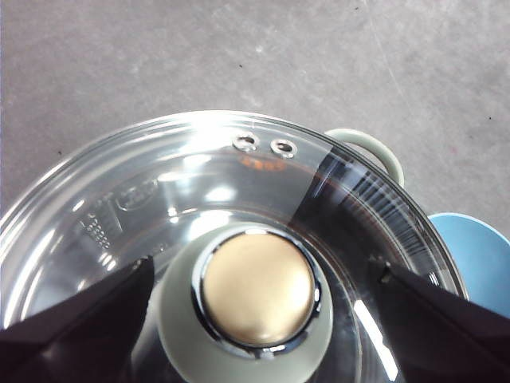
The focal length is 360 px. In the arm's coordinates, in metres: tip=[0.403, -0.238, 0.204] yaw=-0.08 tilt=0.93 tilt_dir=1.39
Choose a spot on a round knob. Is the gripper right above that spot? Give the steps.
Round knob: pixel (255, 291)
Going straight down, the gripper lands at: (260, 265)
Offset right in the picture ≈ -0.001 m
Offset up in the picture ≈ -0.009 m
Picture right, in the arm's axes = (cos(yaw), sin(yaw)) = (cos(-0.08), sin(-0.08)) = (0.997, -0.080)
Picture up, in the arm's axes = (-sin(yaw), cos(yaw)) = (0.080, 0.997)
Move = offset right × picture right + offset up × picture up = -0.001 × (0.997, -0.080) + (-0.009) × (0.080, 0.997) = (-0.002, -0.009) m
Target = tip + move = (0.403, -0.238) + (-0.002, -0.009) = (0.401, -0.247) m
Length of the move = √((-0.002)² + (-0.009)²) = 0.009 m
Lined up (within 0.02 m)? 0.009 < 0.02, so yes
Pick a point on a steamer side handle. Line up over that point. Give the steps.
Steamer side handle: pixel (374, 147)
Going straight down, the gripper lands at: (260, 265)
Offset right in the picture ≈ 0.093 m
Offset up in the picture ≈ 0.119 m
Picture right, in the arm's axes = (cos(yaw), sin(yaw)) = (cos(-0.08), sin(-0.08)) = (0.997, -0.080)
Picture up, in the arm's axes = (-sin(yaw), cos(yaw)) = (0.080, 0.997)
Move = offset right × picture right + offset up × picture up = 0.093 × (0.997, -0.080) + 0.119 × (0.080, 0.997) = (0.102, 0.111) m
Target = tip + move = (0.403, -0.238) + (0.102, 0.111) = (0.505, -0.127) m
Length of the move = √(0.102² + 0.111²) = 0.151 m
Lined up to begin with (within 0.02 m)? 0.151 ≥ 0.02, so no
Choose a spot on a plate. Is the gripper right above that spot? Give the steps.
Plate: pixel (479, 247)
Going straight down, the gripper lands at: (260, 265)
Offset right in the picture ≈ 0.216 m
Offset up in the picture ≈ 0.083 m
Picture right, in the arm's axes = (cos(yaw), sin(yaw)) = (cos(-0.08), sin(-0.08)) = (0.997, -0.080)
Picture up, in the arm's axes = (-sin(yaw), cos(yaw)) = (0.080, 0.997)
Move = offset right × picture right + offset up × picture up = 0.216 × (0.997, -0.080) + 0.083 × (0.080, 0.997) = (0.222, 0.065) m
Target = tip + move = (0.403, -0.238) + (0.222, 0.065) = (0.625, -0.173) m
Length of the move = √(0.222² + 0.065²) = 0.231 m
Lined up (within 0.02 m)? 0.231 ≥ 0.02, so no
